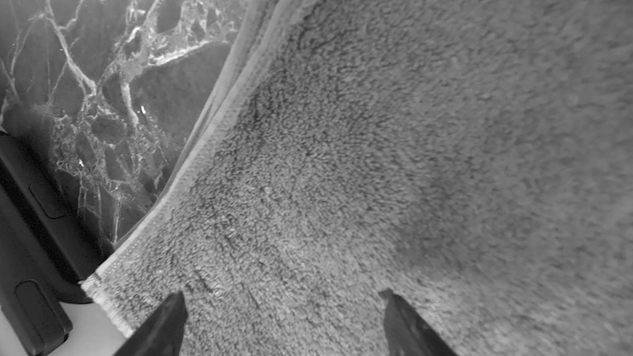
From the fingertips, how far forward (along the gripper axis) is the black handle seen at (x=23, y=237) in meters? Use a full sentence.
Measured along the approach axis, the fingertips are short of the black handle seen at (x=23, y=237) by 0.104 meters.
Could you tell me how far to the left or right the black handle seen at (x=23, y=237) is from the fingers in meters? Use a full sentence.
To line the gripper up with the black handle seen at (x=23, y=237), it needs to move 0.197 meters left.
